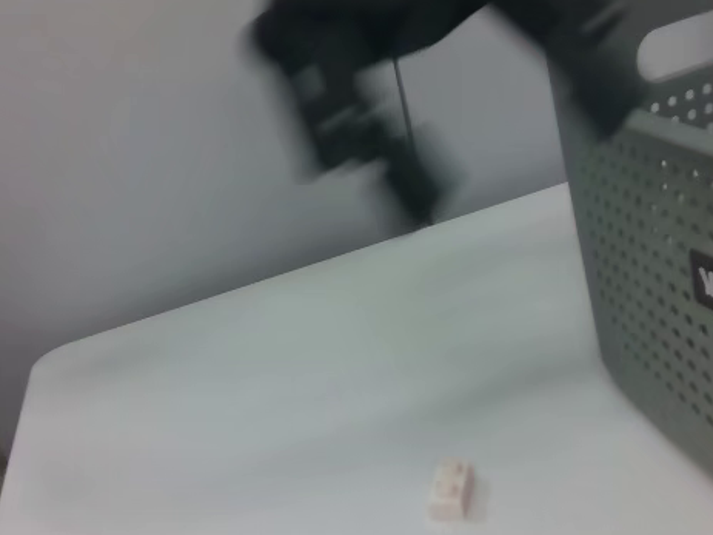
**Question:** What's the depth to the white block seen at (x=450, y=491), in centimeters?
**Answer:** 42.6 cm

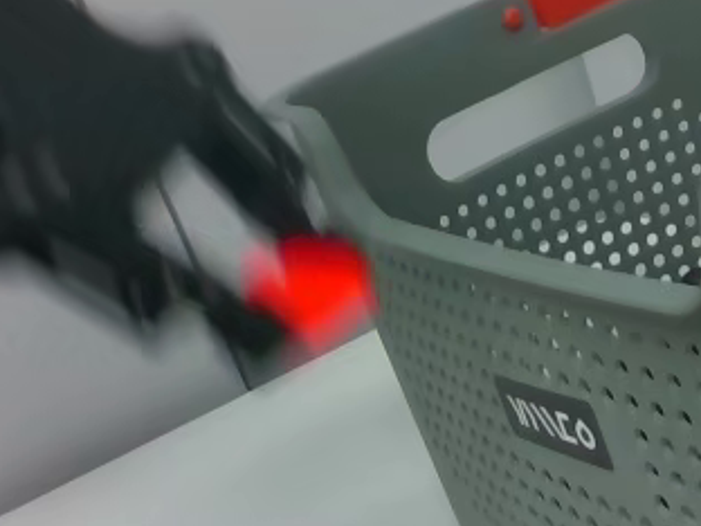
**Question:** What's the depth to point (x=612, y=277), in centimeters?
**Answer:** 31.8 cm

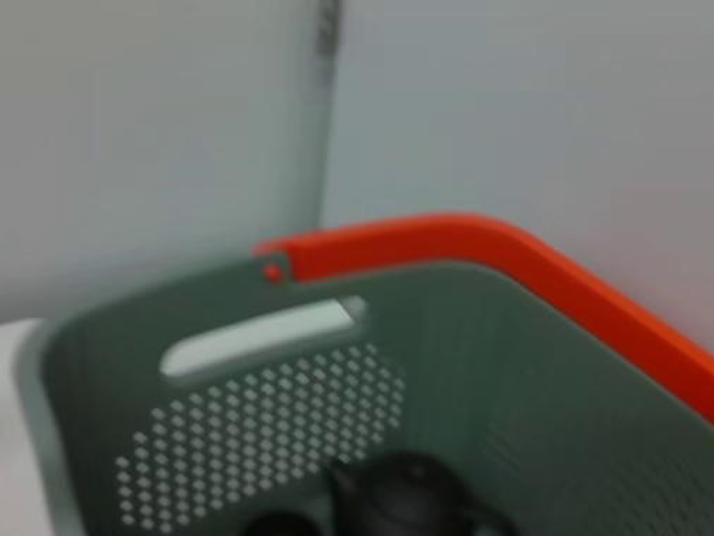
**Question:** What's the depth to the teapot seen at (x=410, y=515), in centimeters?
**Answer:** 45.7 cm

